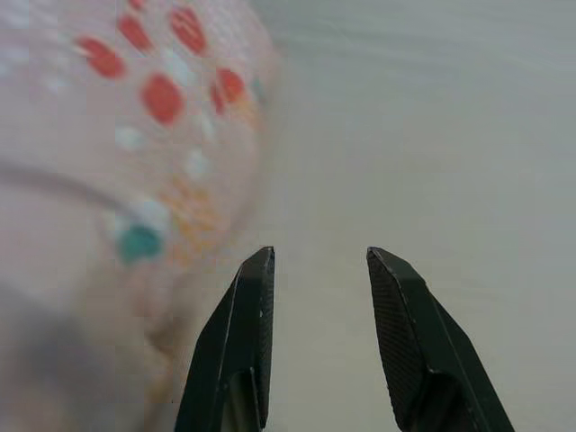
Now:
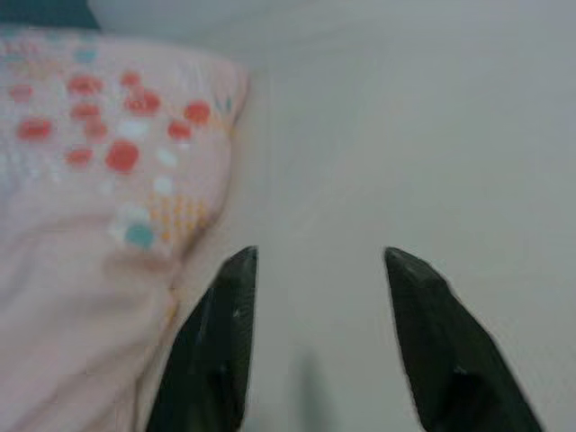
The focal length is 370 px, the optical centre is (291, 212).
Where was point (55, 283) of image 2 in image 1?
out of view
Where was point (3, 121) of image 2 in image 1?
out of view
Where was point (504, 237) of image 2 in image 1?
out of view
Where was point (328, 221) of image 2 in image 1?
hidden
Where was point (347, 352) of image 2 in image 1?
out of view
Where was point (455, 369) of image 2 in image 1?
on the gripper
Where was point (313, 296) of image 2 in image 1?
out of view
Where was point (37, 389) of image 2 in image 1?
out of view
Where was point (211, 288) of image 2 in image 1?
on the gripper
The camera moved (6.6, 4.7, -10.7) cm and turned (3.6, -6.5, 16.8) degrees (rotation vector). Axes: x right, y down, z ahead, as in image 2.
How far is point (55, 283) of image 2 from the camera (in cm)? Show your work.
Same point in image 1: out of view, so can't triangulate
Depth by eye ≈ 22.3 cm
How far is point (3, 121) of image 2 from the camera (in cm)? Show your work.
Same point in image 1: out of view, so can't triangulate
Depth by eye ≈ 32.0 cm
